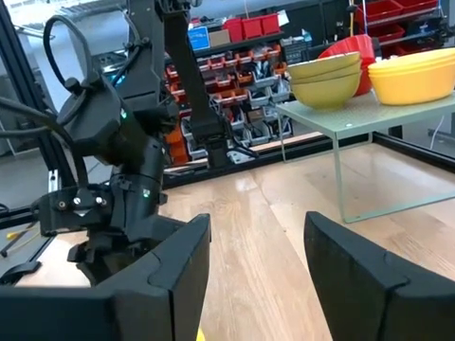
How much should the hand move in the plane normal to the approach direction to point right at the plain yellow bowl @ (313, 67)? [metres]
0.122m right, 0.041m up
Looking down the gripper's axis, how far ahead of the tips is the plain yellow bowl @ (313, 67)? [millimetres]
393mm
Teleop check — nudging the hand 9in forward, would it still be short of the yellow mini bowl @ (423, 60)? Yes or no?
yes
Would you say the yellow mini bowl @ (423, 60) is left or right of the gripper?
right
